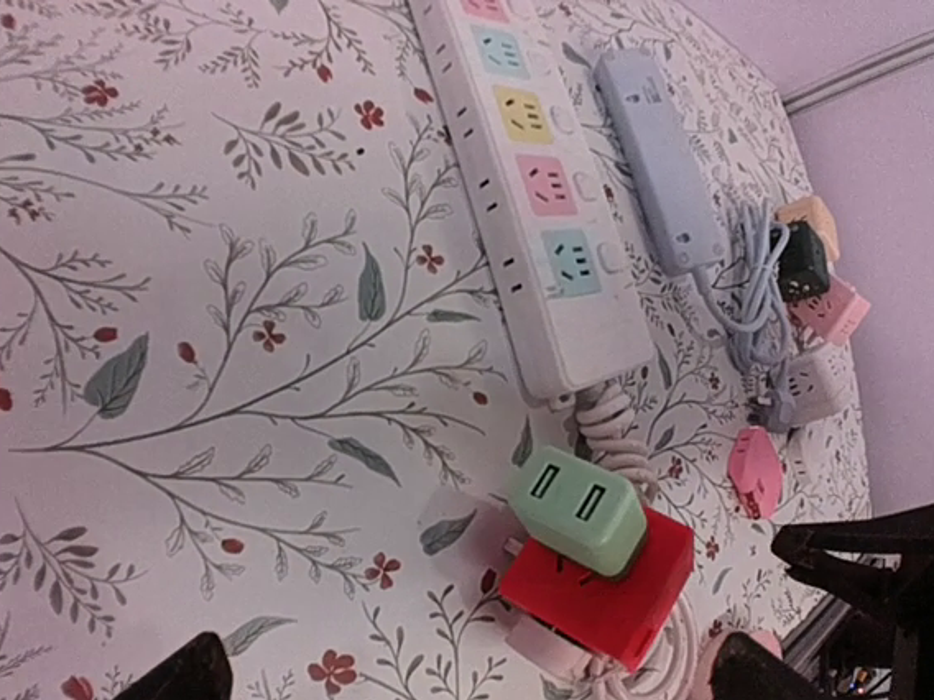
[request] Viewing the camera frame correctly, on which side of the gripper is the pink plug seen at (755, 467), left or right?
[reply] right
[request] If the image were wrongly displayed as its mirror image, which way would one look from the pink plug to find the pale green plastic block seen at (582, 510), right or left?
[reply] right
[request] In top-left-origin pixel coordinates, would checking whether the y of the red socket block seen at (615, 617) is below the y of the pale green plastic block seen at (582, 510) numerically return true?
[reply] no
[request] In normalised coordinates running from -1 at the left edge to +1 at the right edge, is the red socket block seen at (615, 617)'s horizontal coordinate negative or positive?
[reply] positive
